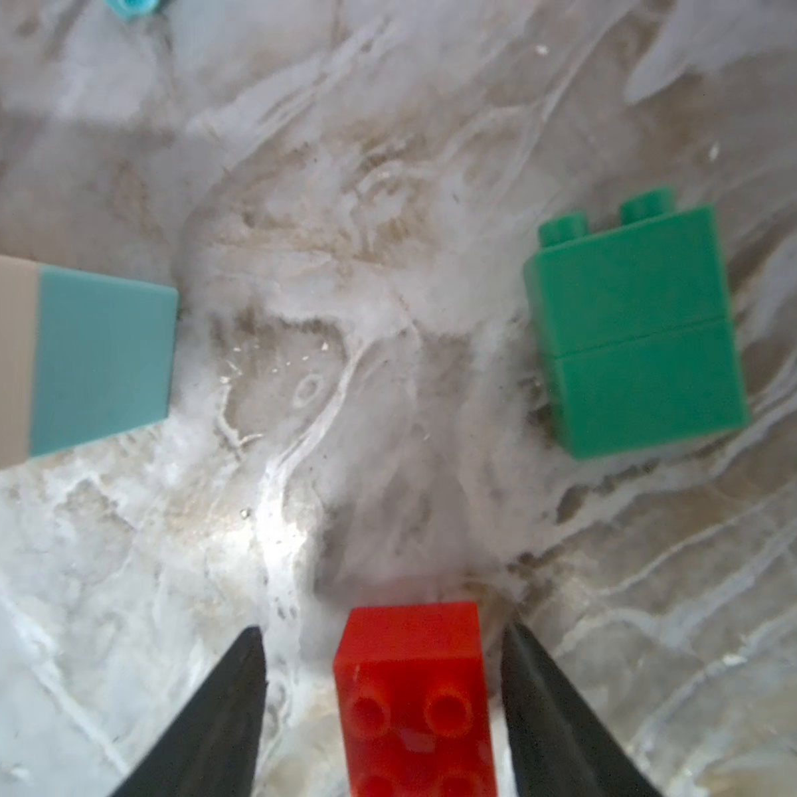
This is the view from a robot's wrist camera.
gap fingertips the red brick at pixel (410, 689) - 8mm.
